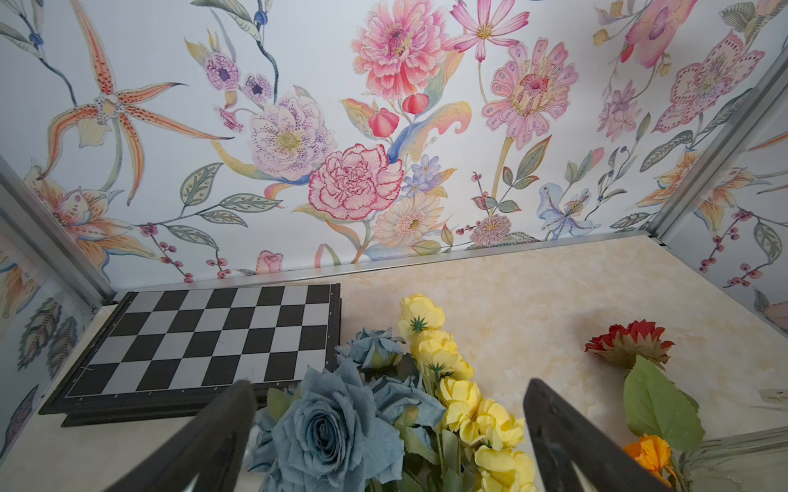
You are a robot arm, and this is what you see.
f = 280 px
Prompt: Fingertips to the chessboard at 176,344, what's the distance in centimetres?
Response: 39.2

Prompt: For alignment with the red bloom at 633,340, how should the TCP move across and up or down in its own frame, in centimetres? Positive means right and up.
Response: (32.7, -19.3)

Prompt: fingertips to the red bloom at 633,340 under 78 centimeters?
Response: yes

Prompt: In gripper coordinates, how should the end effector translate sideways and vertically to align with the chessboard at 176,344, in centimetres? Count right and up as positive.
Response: (-27.8, -18.8)

